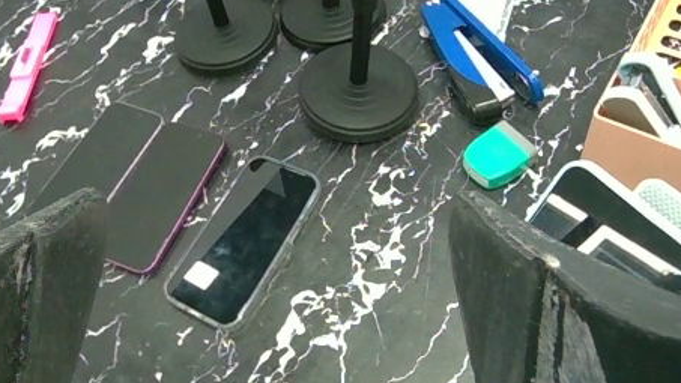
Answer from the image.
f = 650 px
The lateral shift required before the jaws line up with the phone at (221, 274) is 6.1 cm left.
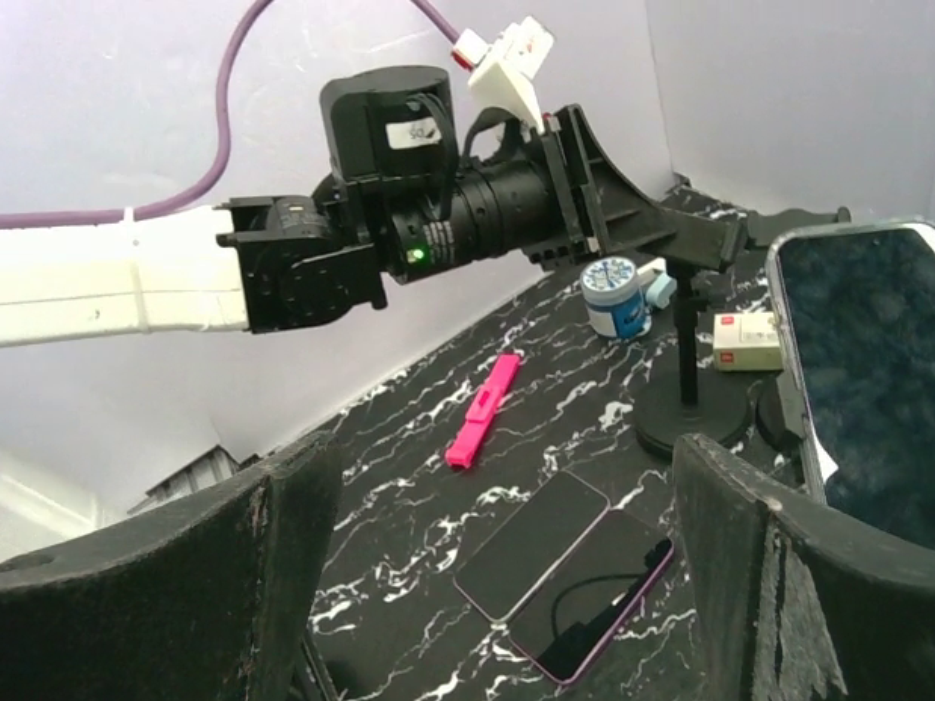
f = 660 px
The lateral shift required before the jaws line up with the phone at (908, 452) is 14.7 cm right.
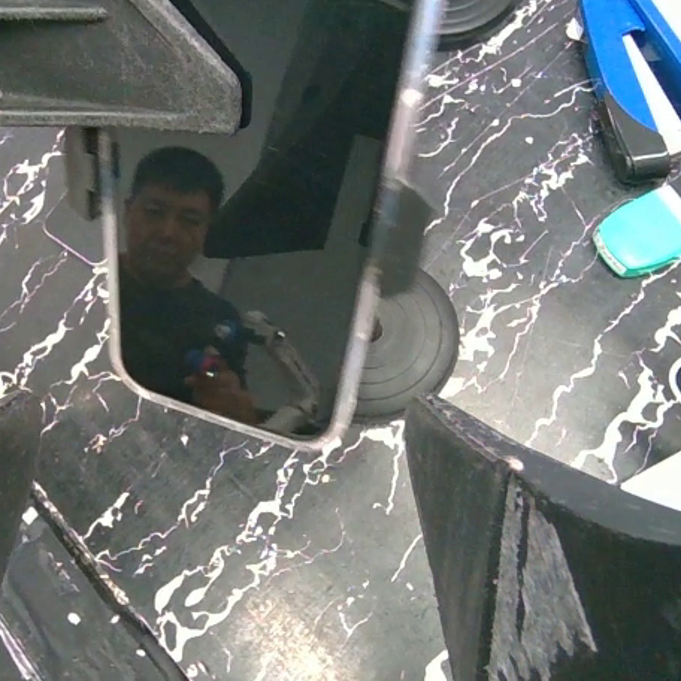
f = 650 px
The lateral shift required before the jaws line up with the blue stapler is 26.0 cm right.
